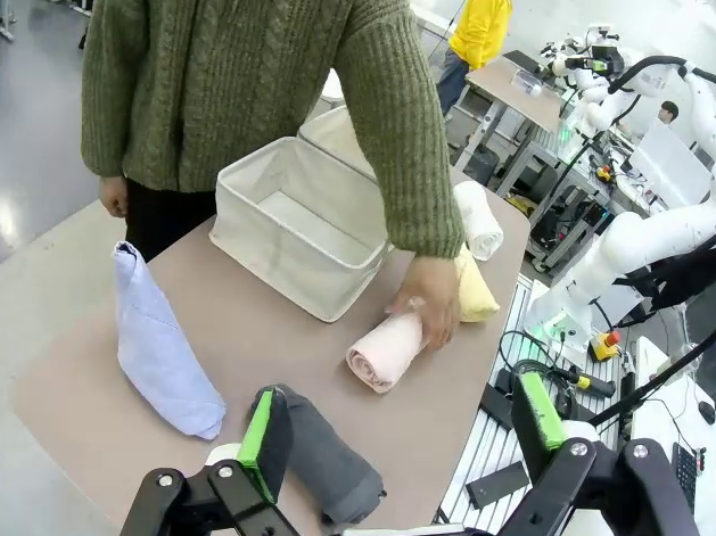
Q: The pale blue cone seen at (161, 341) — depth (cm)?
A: Somewhere near 43.5cm.
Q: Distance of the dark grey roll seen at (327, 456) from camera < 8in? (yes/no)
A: no
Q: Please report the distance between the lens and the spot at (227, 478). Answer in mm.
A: Close to 90mm.
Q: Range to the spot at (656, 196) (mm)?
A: Roughly 2083mm.
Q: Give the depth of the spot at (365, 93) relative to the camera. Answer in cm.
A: Somewhere near 57.4cm.
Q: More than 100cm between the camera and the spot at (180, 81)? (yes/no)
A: no
